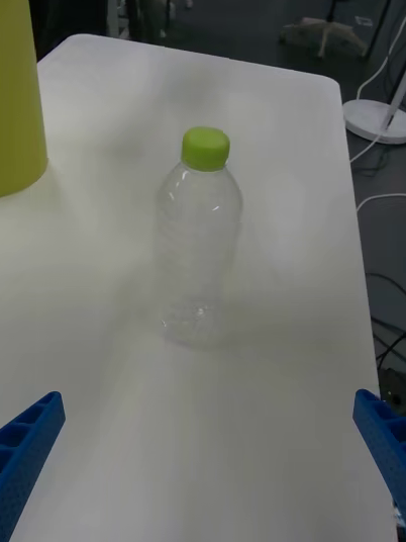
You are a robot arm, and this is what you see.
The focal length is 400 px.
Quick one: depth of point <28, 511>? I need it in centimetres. The camera is 28.2 centimetres from point <28, 511>.
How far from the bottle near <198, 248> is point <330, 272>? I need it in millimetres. Around 243 millimetres.
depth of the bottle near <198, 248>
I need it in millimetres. The camera is 290 millimetres from the bottle near <198, 248>.
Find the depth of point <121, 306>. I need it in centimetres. Approximately 41.3 centimetres.
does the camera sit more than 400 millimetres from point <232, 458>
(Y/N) N.
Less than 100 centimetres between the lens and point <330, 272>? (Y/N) Y.
